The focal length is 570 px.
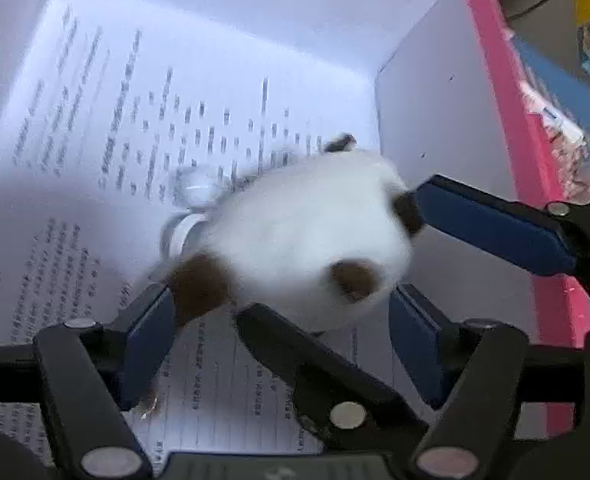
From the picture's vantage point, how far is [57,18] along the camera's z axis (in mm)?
261

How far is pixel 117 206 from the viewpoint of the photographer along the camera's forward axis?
240mm

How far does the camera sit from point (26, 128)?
9.15 inches

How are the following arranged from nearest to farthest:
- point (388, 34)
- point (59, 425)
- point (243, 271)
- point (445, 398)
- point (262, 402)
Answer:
1. point (59, 425)
2. point (445, 398)
3. point (243, 271)
4. point (262, 402)
5. point (388, 34)

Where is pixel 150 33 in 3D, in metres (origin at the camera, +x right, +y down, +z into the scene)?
(-0.077, -0.108, 0.284)

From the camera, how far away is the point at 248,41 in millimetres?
310

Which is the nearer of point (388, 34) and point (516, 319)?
point (516, 319)

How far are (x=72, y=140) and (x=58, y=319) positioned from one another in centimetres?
8.3

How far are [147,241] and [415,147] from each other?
0.140 m

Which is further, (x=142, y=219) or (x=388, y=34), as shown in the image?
(x=388, y=34)

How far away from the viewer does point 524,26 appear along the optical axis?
1.097 m

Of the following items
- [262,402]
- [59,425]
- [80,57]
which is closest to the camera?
[59,425]

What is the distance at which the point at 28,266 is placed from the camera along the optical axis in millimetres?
211

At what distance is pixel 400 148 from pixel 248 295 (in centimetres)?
13.9

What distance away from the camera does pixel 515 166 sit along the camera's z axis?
0.703 ft

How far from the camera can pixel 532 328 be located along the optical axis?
19.1cm

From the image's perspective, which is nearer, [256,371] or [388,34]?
[256,371]

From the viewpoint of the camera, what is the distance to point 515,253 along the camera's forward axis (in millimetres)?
169

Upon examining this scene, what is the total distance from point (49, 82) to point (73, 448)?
0.224 m

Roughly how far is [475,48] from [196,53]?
14.5 cm

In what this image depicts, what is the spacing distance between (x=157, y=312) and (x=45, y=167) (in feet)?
0.439

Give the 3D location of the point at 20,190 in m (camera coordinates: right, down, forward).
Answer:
(-0.115, -0.018, 0.221)

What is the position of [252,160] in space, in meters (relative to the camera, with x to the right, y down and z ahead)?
(-0.021, -0.039, 0.279)
